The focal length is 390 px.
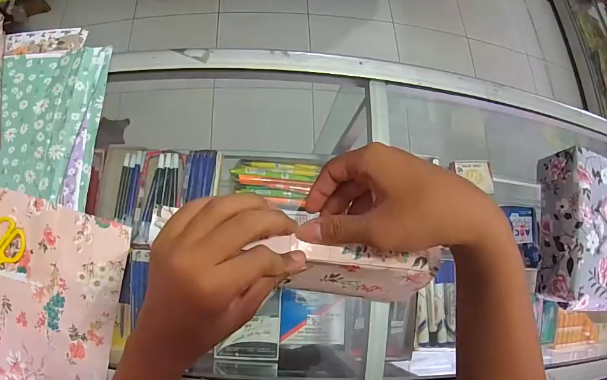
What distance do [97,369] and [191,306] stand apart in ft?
0.600

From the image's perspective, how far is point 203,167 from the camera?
0.593 metres

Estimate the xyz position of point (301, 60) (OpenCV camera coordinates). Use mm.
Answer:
(1, -145, 422)

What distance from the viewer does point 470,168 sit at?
2.106 ft

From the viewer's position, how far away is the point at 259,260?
25.8 centimetres

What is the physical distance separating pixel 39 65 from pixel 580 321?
0.994 meters

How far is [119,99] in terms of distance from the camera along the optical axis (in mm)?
1454

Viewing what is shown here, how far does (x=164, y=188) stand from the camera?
59.0 centimetres

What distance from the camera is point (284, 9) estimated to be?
1.643 metres

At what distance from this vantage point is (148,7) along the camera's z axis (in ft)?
5.186

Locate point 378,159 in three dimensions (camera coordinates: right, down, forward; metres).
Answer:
(0.054, -0.023, 0.279)

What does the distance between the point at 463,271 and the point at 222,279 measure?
18.0 centimetres

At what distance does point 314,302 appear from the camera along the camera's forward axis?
0.556 m

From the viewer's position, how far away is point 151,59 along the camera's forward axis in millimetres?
406

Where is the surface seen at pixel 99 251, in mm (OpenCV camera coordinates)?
(-199, 56, 342)
